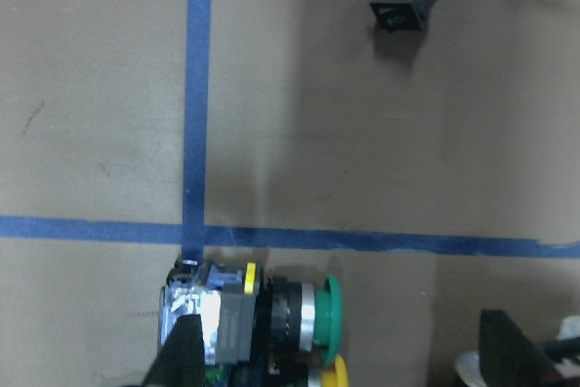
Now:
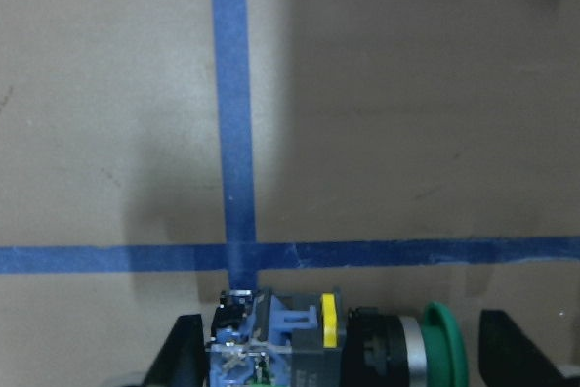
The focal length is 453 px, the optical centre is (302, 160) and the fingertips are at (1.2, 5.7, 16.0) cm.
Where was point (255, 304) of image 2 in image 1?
[199, 268]
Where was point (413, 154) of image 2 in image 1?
[316, 168]
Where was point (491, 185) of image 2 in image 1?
[370, 193]
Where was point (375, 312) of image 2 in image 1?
[285, 279]
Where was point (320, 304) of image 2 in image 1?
[245, 269]
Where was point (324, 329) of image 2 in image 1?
[245, 283]
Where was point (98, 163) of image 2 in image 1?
[96, 159]
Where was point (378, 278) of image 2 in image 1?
[290, 257]
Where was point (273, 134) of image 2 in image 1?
[221, 148]
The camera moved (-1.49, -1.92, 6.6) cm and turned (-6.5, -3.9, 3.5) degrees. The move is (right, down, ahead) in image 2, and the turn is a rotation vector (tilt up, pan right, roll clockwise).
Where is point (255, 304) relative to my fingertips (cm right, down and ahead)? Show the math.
In image 1: (199, 268)
Lens distortion: small
Corrected for the turn = (199, 268) rotated by (6.5, 3.9, -3.5) degrees = (238, 219)
Parallax in y = 219 - 304 = -85 px
Pixels from centre = 219 - 160 = 59 px
Depth = (focal length * move down - pixels from centre * move ahead) / parallax = (453 * (-1.92) - 59 * 6.6) / (-85) = (-869.76 - 389.4) / (-85) = -1259.16 / (-85) = 14.8 cm
Right of the camera = (x - centre x) * depth / focal length = (255 - 302) * 14.8 / 453 = -1.5 cm
Down from the camera = (y - centre y) * depth / focal length = (304 - 160) * 14.8 / 453 = 4.7 cm
Offset = (right, down, depth) - fingertips = (-1.5, 4.7, 14.8) - (1.2, 5.7, 16.0) = (-2.7, -1.0, -1.2) cm
Would the fingertips close on that exact spot? maybe
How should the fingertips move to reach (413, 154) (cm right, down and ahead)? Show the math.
In image 1: (316, 168)
Lens distortion: small
Corrected for the turn = (316, 168) rotated by (6.5, 3.9, -3.5) degrees = (346, 115)
Parallax in x = 346 - 413 = -67 px
Pixels from centre = 346 - 302 = 44 px
Depth = (focal length * move right - pixels from centre * move ahead) / parallax = (453 * (-1.49) - 44 * 6.6) / (-67) = (-674.97 - 290.4) / (-67) = -965.37 / (-67) = 14.4 cm
Right of the camera = (x - centre x) * depth / focal length = (413 - 302) * 14.4 / 453 = 3.5 cm
Down from the camera = (y - centre y) * depth / focal length = (154 - 160) * 14.4 / 453 = -0.2 cm
Offset = (right, down, depth) - fingertips = (3.5, -0.2, 14.4) - (1.2, 5.7, 16.0) = (2.3, -5.9, -1.6) cm
Would the fingertips close on that exact spot? no
